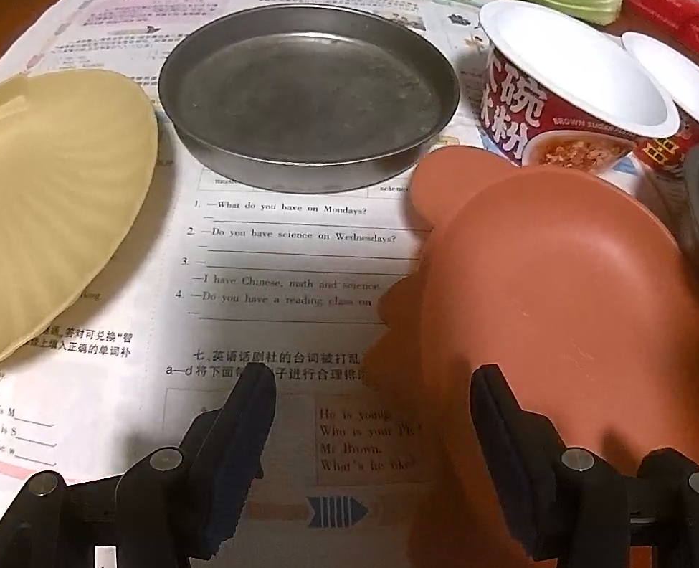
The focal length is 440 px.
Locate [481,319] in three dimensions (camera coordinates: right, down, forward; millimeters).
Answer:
(43, 12, 142)

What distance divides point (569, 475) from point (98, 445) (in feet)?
0.42

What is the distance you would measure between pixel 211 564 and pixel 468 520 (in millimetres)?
74

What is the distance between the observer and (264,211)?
0.532ft

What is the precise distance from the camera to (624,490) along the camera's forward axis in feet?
0.21

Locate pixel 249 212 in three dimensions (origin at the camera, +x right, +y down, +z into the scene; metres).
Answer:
(-0.038, -0.026, 0.162)

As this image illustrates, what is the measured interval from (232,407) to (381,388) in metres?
0.05

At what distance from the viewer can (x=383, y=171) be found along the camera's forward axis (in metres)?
0.17

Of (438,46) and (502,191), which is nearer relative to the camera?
(502,191)

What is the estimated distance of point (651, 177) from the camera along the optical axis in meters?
0.21

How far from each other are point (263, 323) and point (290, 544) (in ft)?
0.23

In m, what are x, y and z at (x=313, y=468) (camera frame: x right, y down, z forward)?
(-0.011, 0.054, 0.121)

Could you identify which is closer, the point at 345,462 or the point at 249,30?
the point at 345,462

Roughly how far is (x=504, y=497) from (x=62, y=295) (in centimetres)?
14.4

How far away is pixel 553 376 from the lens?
14.1 centimetres

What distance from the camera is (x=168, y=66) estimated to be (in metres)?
0.17

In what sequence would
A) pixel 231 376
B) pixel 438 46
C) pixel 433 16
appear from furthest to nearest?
1. pixel 433 16
2. pixel 438 46
3. pixel 231 376

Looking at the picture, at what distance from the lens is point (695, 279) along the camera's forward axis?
14.4cm

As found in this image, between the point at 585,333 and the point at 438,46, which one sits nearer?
the point at 585,333

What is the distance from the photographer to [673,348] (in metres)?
0.14

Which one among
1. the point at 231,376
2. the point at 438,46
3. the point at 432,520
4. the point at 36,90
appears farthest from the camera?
the point at 438,46

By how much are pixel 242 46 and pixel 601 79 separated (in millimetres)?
200

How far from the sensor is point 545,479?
0.07m
